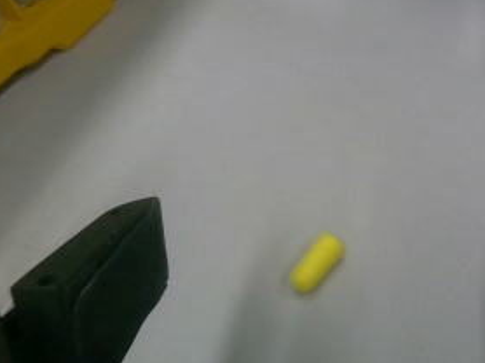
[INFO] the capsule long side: 0.026 metres.
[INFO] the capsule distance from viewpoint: 0.148 metres.
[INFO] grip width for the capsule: 0.013 metres.
